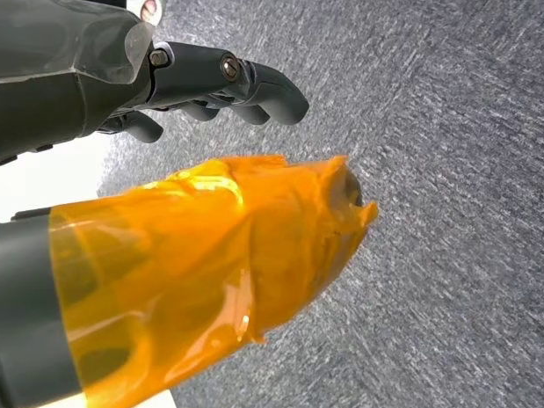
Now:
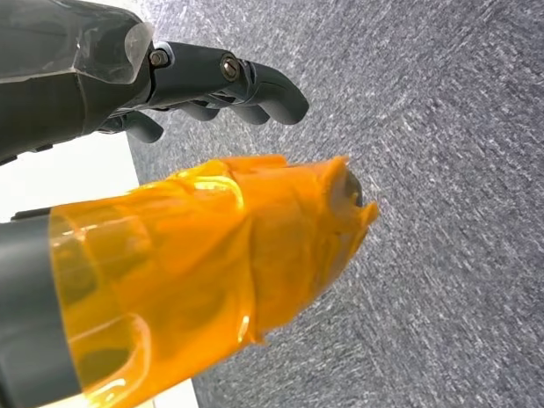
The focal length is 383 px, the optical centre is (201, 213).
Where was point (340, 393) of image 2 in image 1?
out of view
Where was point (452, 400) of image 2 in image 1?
out of view
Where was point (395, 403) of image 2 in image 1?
out of view
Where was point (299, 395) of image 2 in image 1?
out of view
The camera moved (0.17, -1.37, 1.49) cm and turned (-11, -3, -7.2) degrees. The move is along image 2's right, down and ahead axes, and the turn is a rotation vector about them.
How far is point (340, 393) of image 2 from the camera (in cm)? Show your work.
Same point in image 1: out of view, so can't triangulate
Estimated depth: about 64.8 cm
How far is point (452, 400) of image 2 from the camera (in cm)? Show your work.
Same point in image 1: out of view, so can't triangulate
Estimated depth: about 50.7 cm
